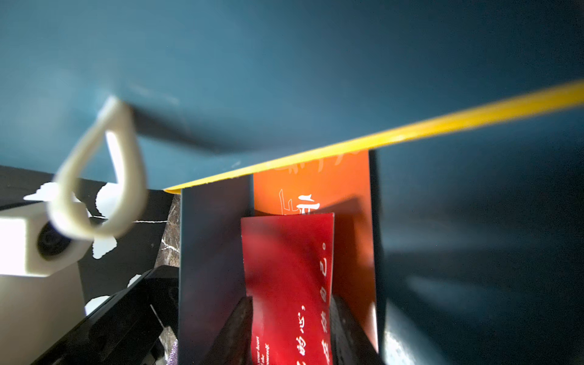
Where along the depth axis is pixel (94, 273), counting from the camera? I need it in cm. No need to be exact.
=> 50 centimetres
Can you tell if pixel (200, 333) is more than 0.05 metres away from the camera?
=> yes
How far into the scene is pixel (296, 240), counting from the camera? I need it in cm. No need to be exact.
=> 12 centimetres
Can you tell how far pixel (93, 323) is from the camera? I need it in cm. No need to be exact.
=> 12 centimetres
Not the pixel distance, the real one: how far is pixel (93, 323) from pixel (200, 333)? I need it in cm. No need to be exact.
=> 7 centimetres
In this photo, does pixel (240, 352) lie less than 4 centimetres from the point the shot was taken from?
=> no
